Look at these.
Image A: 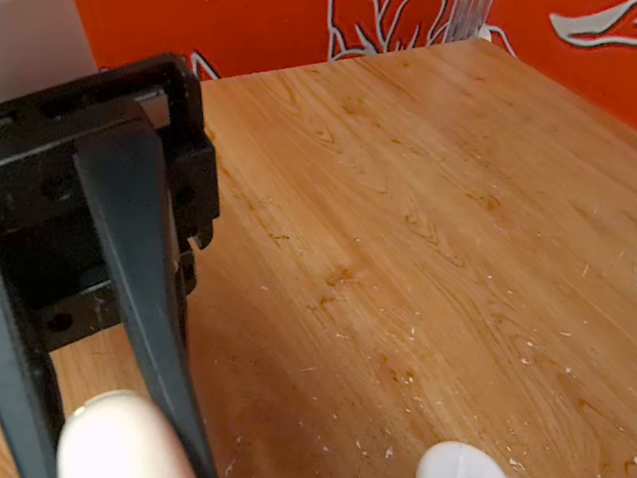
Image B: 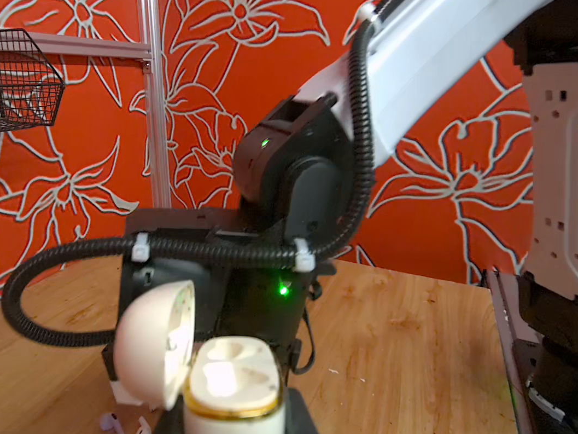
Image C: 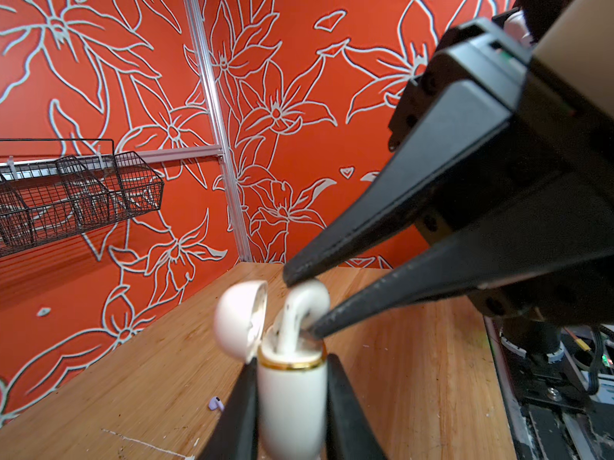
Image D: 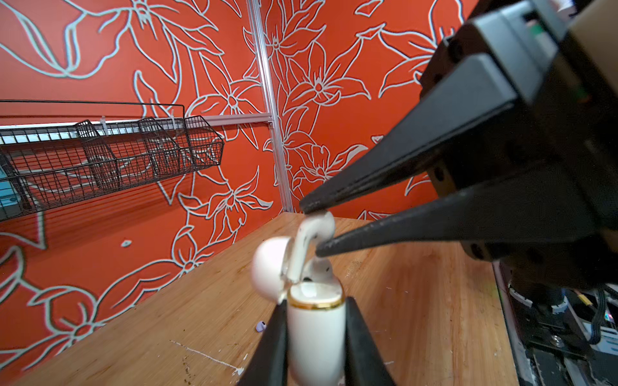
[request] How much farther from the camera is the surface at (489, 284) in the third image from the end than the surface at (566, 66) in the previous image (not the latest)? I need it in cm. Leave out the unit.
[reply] 61.9
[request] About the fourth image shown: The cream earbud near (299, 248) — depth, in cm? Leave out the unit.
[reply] 8.8
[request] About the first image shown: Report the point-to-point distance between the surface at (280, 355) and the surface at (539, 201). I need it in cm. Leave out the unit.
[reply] 31.4
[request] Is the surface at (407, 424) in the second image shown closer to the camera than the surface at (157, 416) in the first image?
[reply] No.
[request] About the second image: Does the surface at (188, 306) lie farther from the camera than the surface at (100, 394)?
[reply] No.
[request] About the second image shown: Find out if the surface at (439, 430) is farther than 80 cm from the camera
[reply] No.
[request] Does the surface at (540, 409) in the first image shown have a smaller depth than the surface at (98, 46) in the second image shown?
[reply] Yes.
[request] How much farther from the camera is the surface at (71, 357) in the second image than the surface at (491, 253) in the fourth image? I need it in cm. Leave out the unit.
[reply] 34.9
